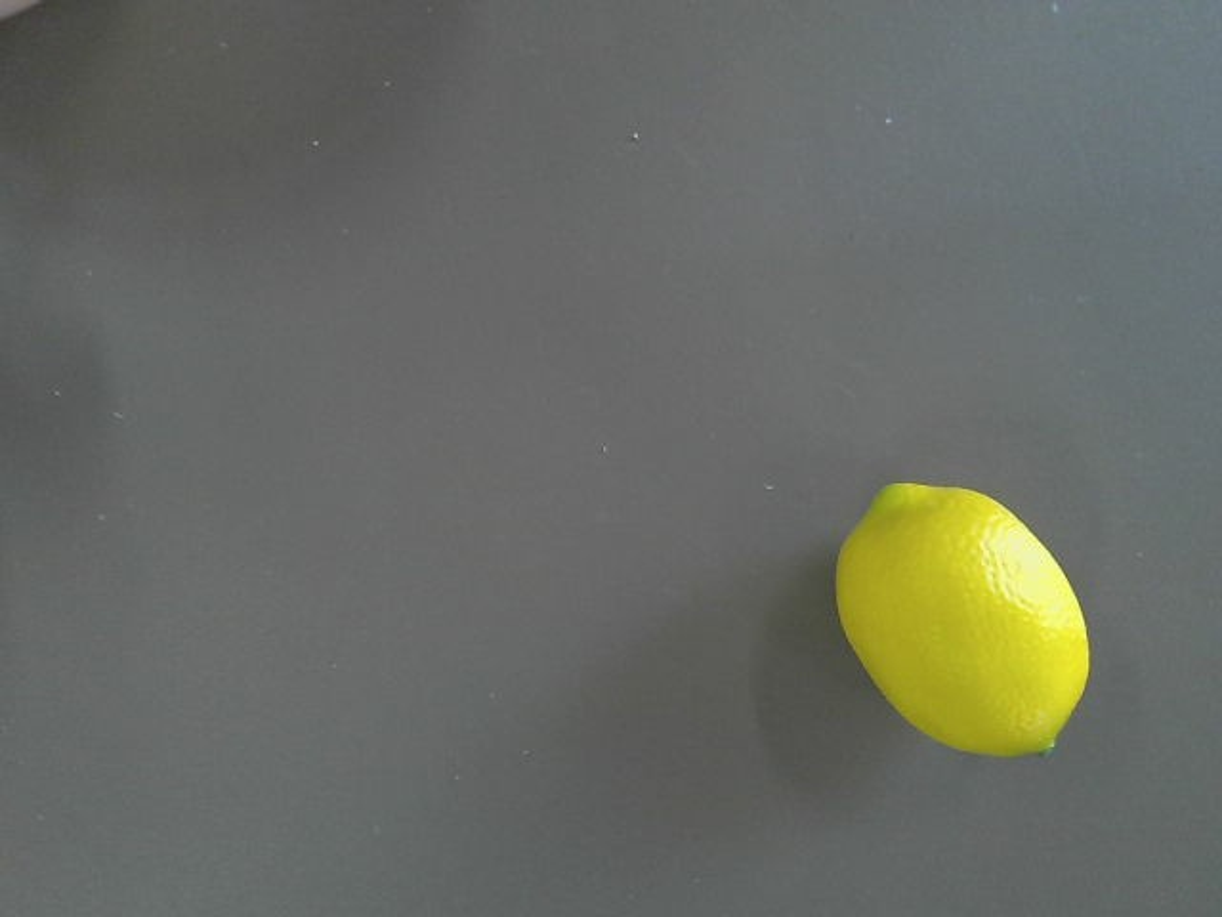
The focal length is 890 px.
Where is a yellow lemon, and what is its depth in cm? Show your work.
Location: (961, 616)
Opposite edges: (902, 713), (1026, 527)
Span in the image = sqrt((1026 - 902)^2 + (713 - 527)^2) = 224 px
Physical span ≈ 6.7 cm
Distance from the camera = focal length * physical span / span in the image = 890 * 6.7 / 224 = 26.6 cm
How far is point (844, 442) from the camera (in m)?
0.311
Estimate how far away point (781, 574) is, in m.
0.309
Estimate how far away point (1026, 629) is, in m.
0.253
